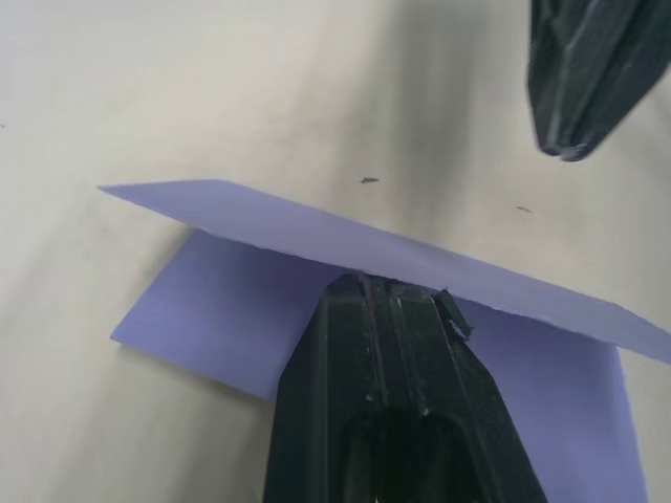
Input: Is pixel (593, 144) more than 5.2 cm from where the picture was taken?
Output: Yes.
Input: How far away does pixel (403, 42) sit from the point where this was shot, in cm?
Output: 19.4 cm.
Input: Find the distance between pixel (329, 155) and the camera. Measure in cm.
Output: 15.6 cm.
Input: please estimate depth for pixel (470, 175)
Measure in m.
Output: 0.154 m.
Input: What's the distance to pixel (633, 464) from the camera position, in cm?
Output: 9.2 cm.
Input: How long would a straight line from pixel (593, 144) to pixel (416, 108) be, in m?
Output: 0.104 m.
